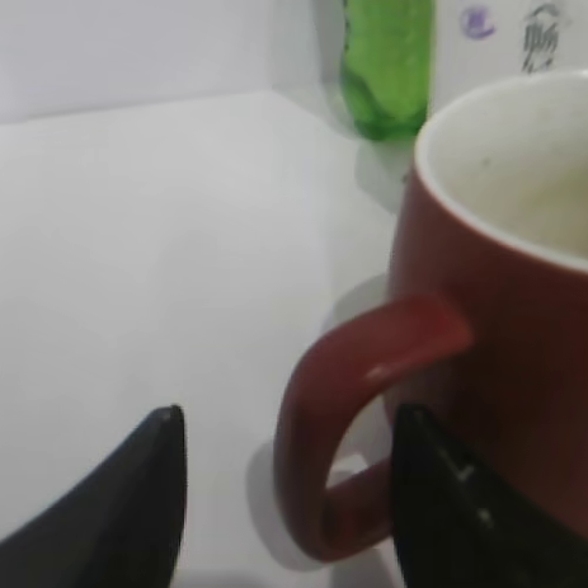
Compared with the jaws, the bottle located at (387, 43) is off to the right.
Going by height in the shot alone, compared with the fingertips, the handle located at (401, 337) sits higher.
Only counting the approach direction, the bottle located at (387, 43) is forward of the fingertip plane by 190 millimetres.
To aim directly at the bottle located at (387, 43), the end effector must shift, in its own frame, up.
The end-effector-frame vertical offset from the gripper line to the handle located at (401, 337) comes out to 32 millimetres up.
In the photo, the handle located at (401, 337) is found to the right of the gripper.
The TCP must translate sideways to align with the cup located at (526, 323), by 36 millimetres right.
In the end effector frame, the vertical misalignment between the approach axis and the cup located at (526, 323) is 37 millimetres up.
